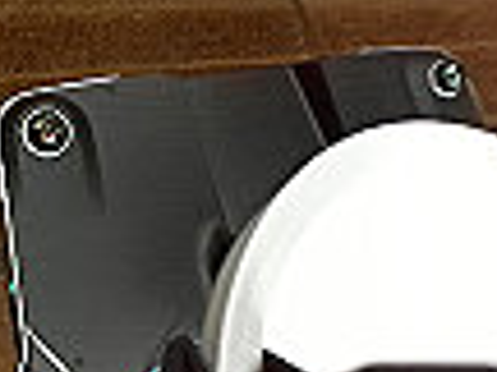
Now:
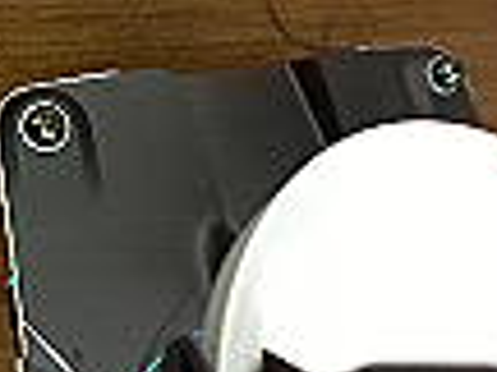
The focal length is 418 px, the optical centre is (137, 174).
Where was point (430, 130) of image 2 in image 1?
on the gripper
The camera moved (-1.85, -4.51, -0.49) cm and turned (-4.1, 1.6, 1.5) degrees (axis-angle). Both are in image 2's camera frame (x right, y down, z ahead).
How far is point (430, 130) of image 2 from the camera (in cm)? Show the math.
Same point in image 1: it moves with the camera, so can't triangulate
Depth ≈ 13.3 cm
